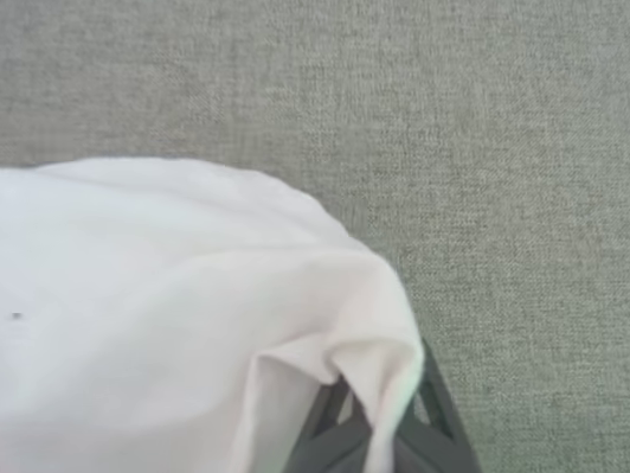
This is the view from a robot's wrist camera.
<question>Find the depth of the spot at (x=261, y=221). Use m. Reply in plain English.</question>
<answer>Depth: 0.129 m.</answer>
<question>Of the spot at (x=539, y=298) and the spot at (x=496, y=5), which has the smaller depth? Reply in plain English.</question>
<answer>The spot at (x=539, y=298) is closer to the camera.</answer>
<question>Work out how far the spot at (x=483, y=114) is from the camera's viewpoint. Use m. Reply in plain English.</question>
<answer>Estimated at 0.179 m.</answer>
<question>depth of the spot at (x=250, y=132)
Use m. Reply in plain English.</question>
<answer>The depth is 0.174 m.</answer>
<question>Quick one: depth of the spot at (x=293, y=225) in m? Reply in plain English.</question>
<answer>Somewhere near 0.129 m.</answer>
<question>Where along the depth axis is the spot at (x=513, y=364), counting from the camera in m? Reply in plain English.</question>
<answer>It's roughly 0.153 m from the lens.</answer>
